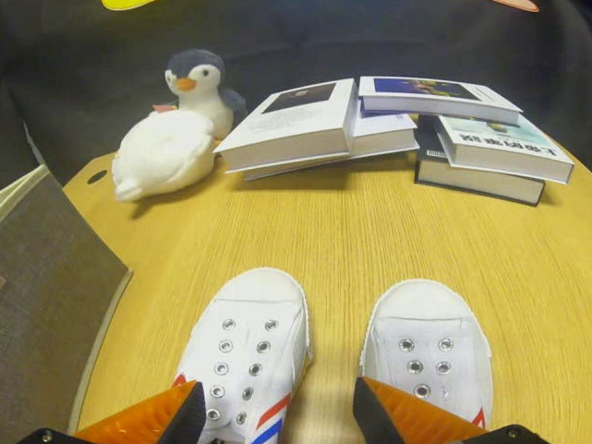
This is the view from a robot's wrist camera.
Prompt: How far away does the plush penguin at (177,132) sit from the point where this was shot, in centimeters? No need to be exact. Leave out the unit.
Response: 39

Prompt: distance from camera to the round wooden table at (380,229), in centimeters? No need to be exact. Leave out the unit.
Response: 30

Prompt: What depth would a depth sensor at the camera report for the point at (66,246), in centimeters? No need to be exact. Leave out the unit.
Response: 22

Prompt: What's the z-distance of the point at (90,398) from the camera, in centimeters? No need to be exact. Leave out the unit.
Response: 19

Prompt: The point at (410,357) nearer to the lens than the point at (480,296)?
Response: Yes

Prompt: What's nearer the camera in this picture, the point at (155,146) or the point at (66,231)?
Response: point at (66,231)

Prompt: What's the range from the camera to the point at (501,248), in centimeters? No need to be exact. Leave out the unit.
Response: 26

Prompt: how far is the round wooden table at (380,229) from the point at (90,398) in real life
(Unit: centimeters) No need to be exact. Leave out the unit.
Response: 36

